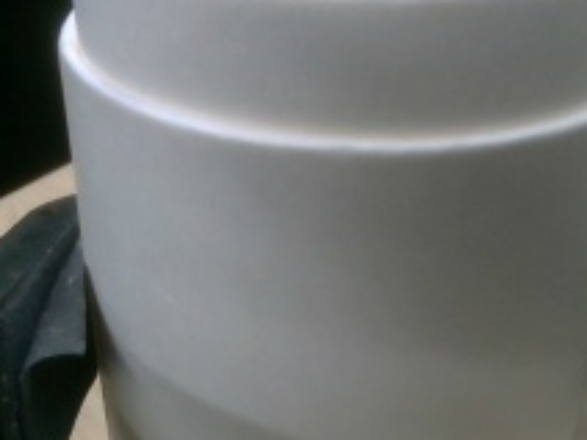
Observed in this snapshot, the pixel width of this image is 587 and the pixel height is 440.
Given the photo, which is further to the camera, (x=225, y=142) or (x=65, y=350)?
(x=65, y=350)

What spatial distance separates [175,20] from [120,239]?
25 millimetres

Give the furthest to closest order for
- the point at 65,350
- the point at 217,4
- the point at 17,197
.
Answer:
the point at 17,197
the point at 65,350
the point at 217,4

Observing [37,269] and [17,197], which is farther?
[17,197]

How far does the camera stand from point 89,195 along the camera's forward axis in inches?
2.55

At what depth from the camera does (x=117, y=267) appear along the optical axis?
65mm

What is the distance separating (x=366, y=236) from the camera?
2.09 inches

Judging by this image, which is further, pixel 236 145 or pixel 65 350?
pixel 65 350

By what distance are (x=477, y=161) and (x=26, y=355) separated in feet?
0.176

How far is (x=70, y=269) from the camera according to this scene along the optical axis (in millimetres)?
80

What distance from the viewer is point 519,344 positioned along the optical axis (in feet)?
0.208

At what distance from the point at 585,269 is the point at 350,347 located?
0.086ft

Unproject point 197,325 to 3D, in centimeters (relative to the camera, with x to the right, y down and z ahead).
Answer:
(-1.0, 1.1, 6.1)

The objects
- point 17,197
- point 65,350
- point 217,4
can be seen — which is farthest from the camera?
point 17,197

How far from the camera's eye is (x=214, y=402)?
6.5 centimetres

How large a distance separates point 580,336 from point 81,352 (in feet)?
0.186

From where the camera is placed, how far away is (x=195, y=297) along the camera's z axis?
0.060m

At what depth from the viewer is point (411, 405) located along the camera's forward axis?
6.3 cm

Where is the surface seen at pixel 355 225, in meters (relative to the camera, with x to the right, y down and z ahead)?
(0.005, 0.000, 0.052)

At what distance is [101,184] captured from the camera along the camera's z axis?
62 millimetres

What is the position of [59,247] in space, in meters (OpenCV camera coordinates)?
(-0.031, 0.004, 0.079)

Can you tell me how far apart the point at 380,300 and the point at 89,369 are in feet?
0.128

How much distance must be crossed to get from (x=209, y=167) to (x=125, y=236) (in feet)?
0.051
